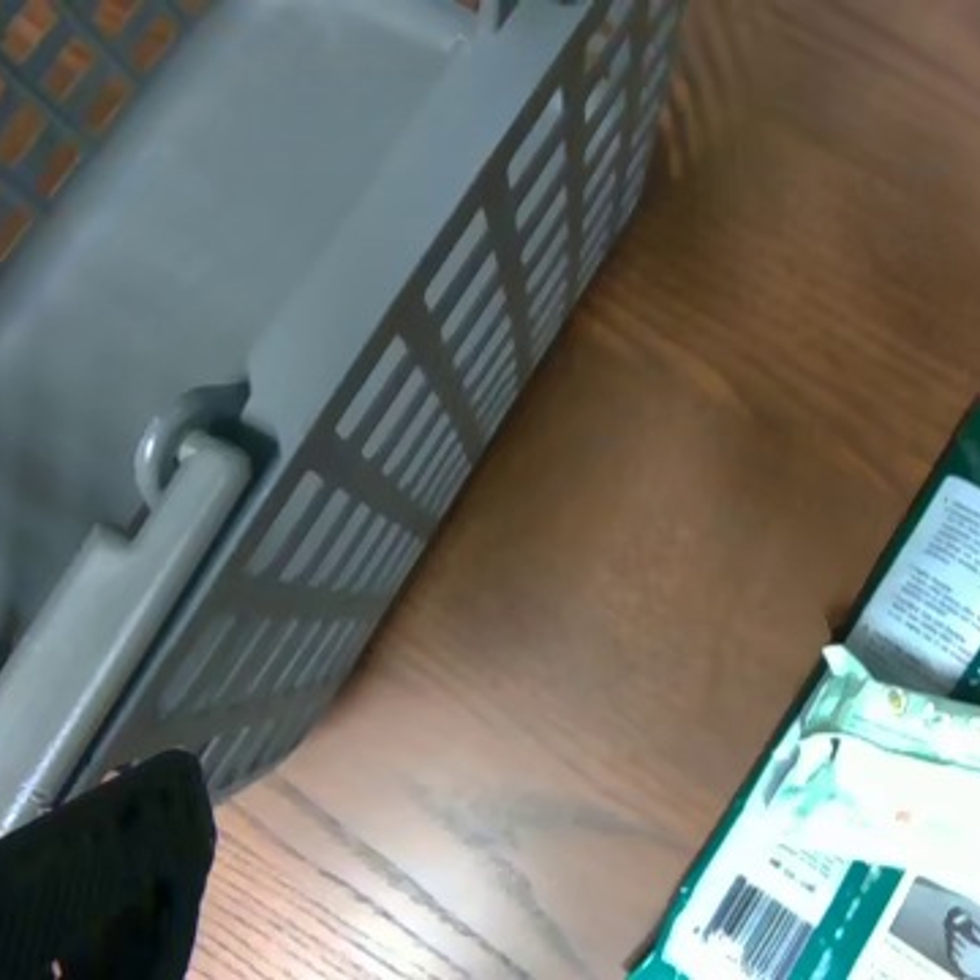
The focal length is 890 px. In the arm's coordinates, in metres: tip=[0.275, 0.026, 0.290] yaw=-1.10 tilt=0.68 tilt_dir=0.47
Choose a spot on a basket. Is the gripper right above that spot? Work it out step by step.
Basket: at (170, 249)
Where the gripper would land: (601, 716)
Error right in the picture ~ -0.201 m
Error up in the picture ~ 0.207 m
Picture right, in the arm's axes = (cos(yaw), sin(yaw)) = (cos(-1.10), sin(-1.10)) = (0.454, -0.891)
Picture up, in the arm's axes = (-sin(yaw), cos(yaw)) = (0.891, 0.454)
Move = error right * picture right + error up * picture up = -0.201 * (0.454, -0.891) + 0.207 * (0.891, 0.454) = (0.093, 0.273) m
Goal = tip + move = (0.275, 0.026) + (0.093, 0.273) = (0.368, 0.299) m
Distance to move = sqrt(0.093**2 + 0.273**2) = 0.288 m
Lined up (within 0.02 m)? 0.288 >= 0.02, so no
